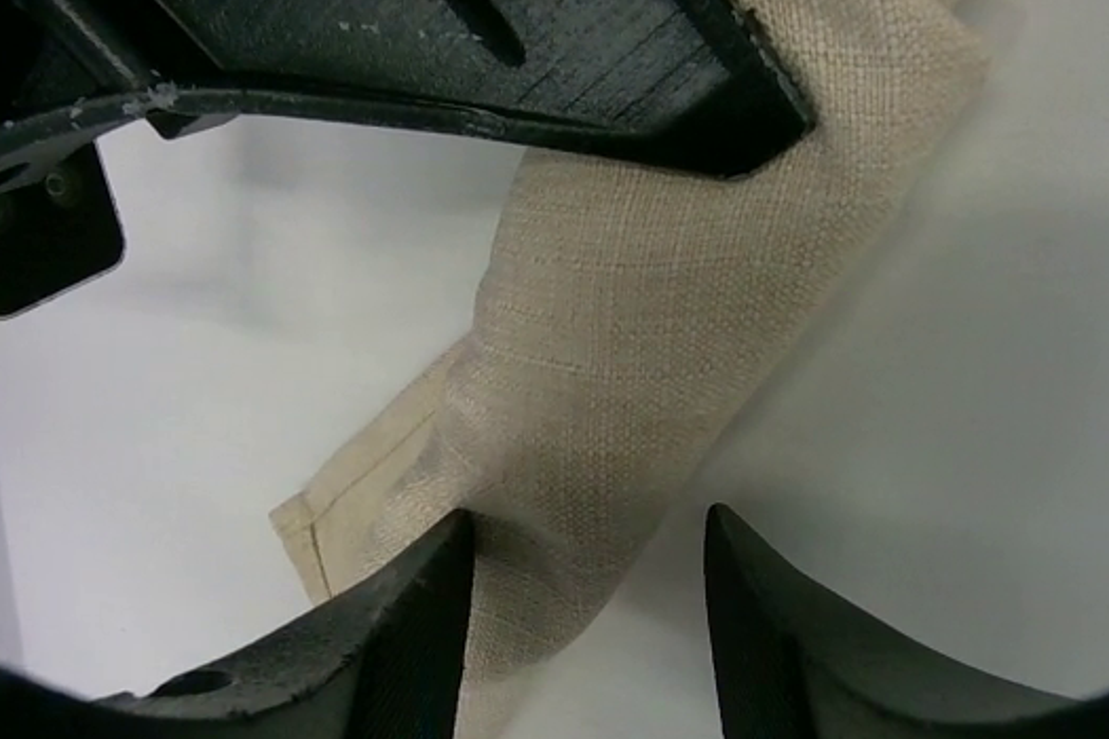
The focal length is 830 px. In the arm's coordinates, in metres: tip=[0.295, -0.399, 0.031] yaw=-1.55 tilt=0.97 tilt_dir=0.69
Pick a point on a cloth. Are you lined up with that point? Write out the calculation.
Cloth: at (645, 296)
Where the gripper would land if lowered straight down: (583, 520)
Offset right in the image ~ 0.028 m
Offset up in the image ~ 0.041 m
Image right, in the arm's axes = (cos(yaw), sin(yaw)) = (cos(-1.55), sin(-1.55)) = (0.021, -1.000)
Image up, in the arm's axes = (-sin(yaw), cos(yaw)) = (1.000, 0.021)
Move = offset right * image right + offset up * image up = 0.028 * (0.021, -1.000) + 0.041 * (1.000, 0.021) = (0.042, -0.027) m
Goal = tip + move = (0.295, -0.399) + (0.042, -0.027) = (0.337, -0.426) m
Distance to move = sqrt(0.042**2 + (-0.027)**2) = 0.050 m
Lined up (within 0.02 m)? 0.050 >= 0.02, so no
